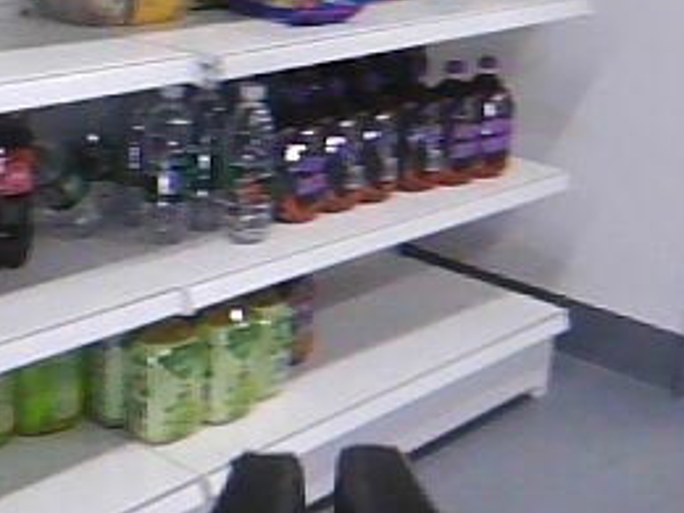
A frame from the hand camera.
1. In the actual world, the surface at x=398, y=224 is how far from the surface at x=459, y=317 (meters)?
Roughly 0.39 m in a straight line.
2. Quick sanity check: the surface at x=493, y=495 more than 3 m out from the camera? Yes or no?
No.
3. Work out how far the surface at x=587, y=93 is from the camera's viewpoint. [meters]
It's about 2.42 m away.
4. Who is nearer to the camera, the surface at x=156, y=56 or the surface at x=398, y=224?
Pretty sure it's the surface at x=156, y=56.
5. Which of the surface at x=459, y=317 or the surface at x=409, y=19 is the shorter distance from the camera?
The surface at x=409, y=19 sits closer.
